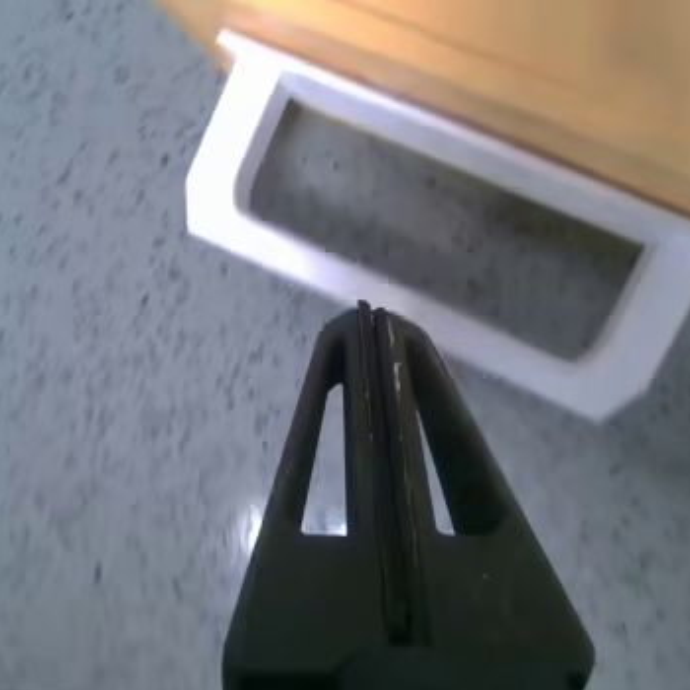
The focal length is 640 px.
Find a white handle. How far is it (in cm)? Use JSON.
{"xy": [594, 383], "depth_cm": 17.3}
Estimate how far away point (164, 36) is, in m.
0.241
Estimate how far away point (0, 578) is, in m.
0.261
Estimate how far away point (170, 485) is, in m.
0.245
